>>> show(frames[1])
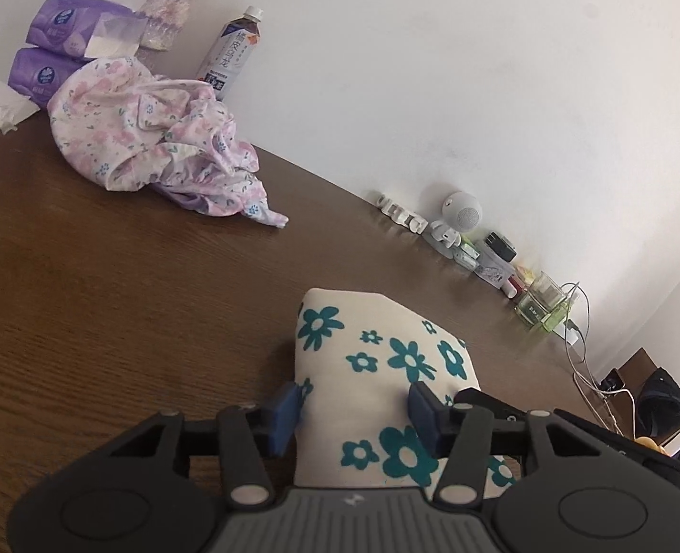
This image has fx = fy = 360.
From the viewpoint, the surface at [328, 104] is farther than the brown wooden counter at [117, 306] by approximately 40.5 cm.
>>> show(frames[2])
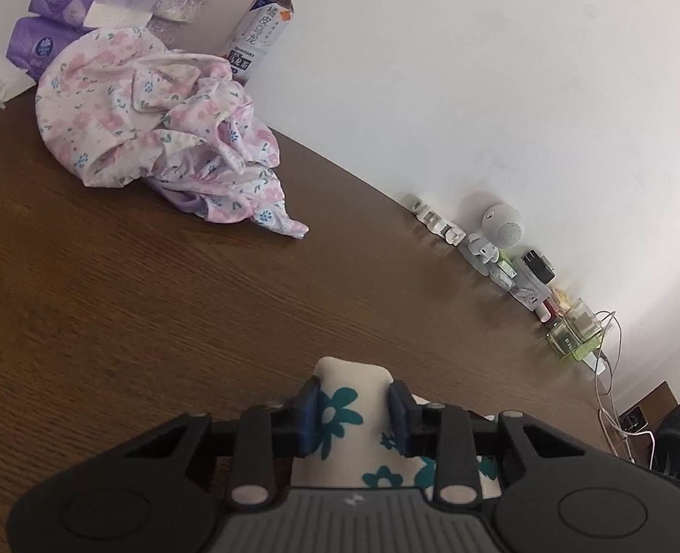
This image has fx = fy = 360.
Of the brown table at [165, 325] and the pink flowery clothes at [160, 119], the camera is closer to the brown table.
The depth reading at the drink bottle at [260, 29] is 38.2 cm.
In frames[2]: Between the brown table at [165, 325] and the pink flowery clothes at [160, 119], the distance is 16.9 cm.
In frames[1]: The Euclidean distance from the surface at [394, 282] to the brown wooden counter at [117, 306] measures 32.6 cm.
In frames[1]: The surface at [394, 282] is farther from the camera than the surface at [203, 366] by 25.5 cm.
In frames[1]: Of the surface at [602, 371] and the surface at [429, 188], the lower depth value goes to the surface at [429, 188].
